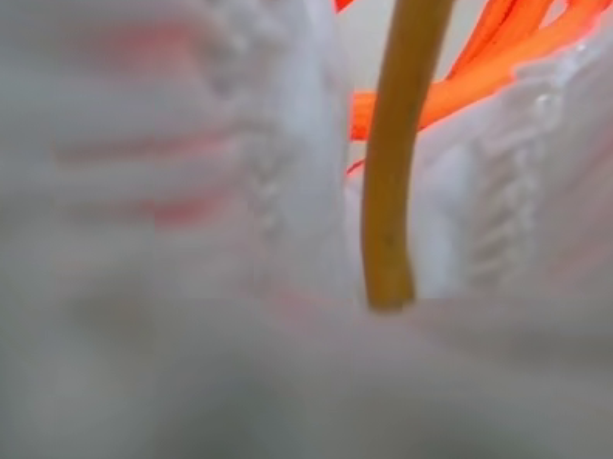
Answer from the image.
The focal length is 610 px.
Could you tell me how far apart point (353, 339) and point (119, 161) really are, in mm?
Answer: 38 mm.
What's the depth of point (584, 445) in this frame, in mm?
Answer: 66 mm.
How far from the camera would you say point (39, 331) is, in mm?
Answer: 63 mm.
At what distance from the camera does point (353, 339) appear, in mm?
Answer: 75 mm.
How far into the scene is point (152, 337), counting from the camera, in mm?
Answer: 67 mm.
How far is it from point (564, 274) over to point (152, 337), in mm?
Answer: 73 mm.
